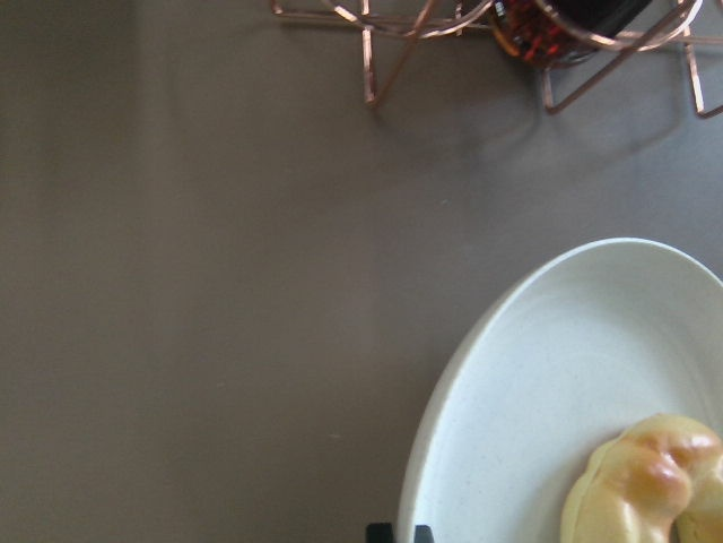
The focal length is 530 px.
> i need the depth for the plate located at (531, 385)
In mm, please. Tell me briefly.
The camera is separated from the plate located at (531, 385) by 190 mm.
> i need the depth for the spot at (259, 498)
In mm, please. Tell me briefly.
The camera is separated from the spot at (259, 498) by 216 mm.
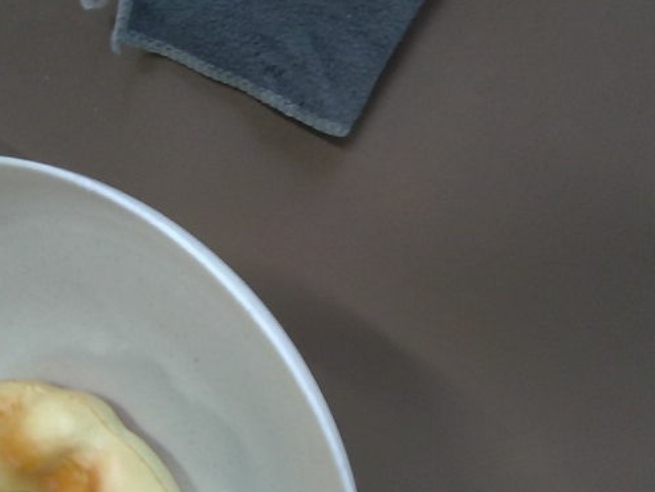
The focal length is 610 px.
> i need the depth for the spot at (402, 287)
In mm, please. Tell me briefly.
The camera is separated from the spot at (402, 287) by 278 mm.
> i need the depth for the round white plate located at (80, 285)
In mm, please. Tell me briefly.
The camera is separated from the round white plate located at (80, 285) by 191 mm.
